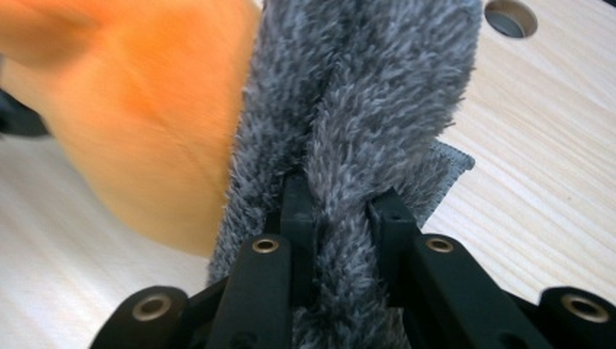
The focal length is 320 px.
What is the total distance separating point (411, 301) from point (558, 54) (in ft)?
1.041

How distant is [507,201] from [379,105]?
0.640 feet

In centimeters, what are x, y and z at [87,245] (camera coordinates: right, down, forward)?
(-13.3, 4.2, 19.1)

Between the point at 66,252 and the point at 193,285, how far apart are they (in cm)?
8.0

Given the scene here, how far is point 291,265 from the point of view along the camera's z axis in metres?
0.068

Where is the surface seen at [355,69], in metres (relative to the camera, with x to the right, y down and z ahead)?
(0.012, -0.027, 0.080)

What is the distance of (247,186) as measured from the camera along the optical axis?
9.3 cm

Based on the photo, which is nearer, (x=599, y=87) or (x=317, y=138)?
(x=317, y=138)

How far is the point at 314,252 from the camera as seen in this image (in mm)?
81

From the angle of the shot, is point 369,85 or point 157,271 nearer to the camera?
point 369,85

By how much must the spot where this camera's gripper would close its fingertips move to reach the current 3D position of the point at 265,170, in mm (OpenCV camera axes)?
(-21, -10, -20)

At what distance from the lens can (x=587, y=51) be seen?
280mm

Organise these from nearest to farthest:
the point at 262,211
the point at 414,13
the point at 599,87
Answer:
1. the point at 414,13
2. the point at 262,211
3. the point at 599,87

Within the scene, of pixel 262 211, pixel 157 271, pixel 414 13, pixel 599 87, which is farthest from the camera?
pixel 599 87

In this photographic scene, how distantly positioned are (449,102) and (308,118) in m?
0.037

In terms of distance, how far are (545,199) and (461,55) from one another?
0.210 meters

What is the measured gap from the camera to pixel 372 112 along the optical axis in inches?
3.11

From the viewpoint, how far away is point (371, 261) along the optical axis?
79 mm

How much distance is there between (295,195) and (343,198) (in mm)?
13

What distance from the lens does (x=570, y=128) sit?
25.0cm

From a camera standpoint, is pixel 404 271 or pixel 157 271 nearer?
pixel 404 271

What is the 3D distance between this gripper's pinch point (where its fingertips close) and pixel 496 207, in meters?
0.166

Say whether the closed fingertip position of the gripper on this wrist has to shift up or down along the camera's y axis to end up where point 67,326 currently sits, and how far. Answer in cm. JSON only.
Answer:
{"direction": "down", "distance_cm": 7.6}

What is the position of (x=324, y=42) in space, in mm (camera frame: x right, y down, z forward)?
(4, -33, 78)

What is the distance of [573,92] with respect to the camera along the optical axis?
263 mm

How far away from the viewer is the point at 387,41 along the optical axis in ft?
0.243

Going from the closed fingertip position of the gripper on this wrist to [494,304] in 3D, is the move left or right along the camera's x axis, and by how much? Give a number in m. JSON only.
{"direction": "right", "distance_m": 0.022}
